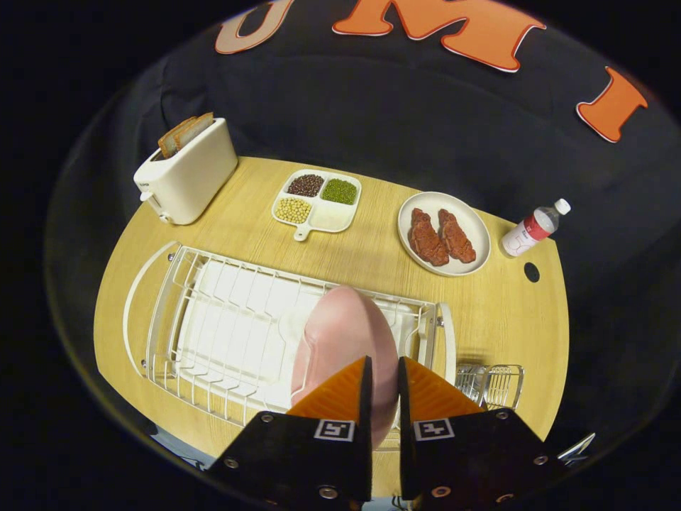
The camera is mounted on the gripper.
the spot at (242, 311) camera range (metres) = 0.31
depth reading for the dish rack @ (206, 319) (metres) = 0.30
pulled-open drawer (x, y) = Pulled-open drawer not visible.
